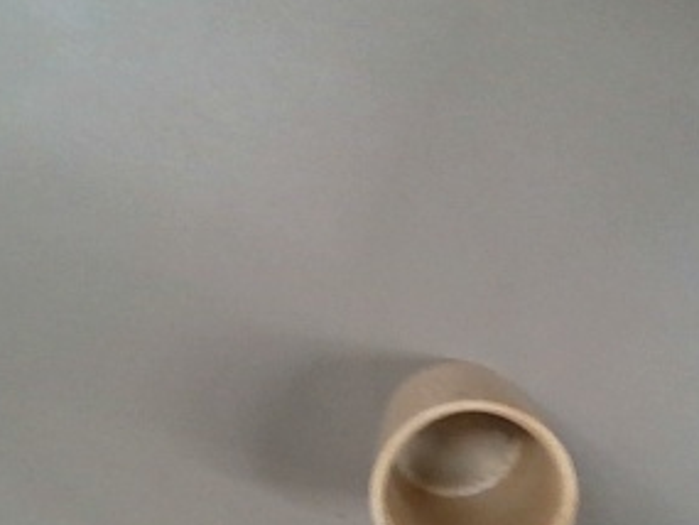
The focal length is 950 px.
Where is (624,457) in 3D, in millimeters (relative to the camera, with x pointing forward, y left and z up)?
(500, -148, -105)

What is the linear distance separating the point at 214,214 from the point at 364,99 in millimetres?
99

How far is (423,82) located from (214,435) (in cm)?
21.8

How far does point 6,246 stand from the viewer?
1.693 feet

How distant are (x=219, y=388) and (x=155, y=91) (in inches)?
6.29

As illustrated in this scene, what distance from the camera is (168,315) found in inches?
20.16

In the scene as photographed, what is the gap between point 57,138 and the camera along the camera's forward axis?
1.682 ft

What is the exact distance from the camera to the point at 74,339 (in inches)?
20.29

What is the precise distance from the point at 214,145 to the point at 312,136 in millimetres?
52

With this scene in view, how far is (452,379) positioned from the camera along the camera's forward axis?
44.9cm

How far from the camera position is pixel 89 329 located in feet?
1.69

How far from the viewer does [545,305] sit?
0.50 metres

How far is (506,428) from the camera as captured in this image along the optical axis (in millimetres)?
481

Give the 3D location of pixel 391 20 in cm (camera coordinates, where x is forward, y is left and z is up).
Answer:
(50.1, -2.2, 12.3)

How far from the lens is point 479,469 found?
486 mm

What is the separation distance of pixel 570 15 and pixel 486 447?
22.6 cm

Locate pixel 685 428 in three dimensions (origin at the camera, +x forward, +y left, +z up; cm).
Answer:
(49.8, -18.0, -8.9)

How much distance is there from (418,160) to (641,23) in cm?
13.3
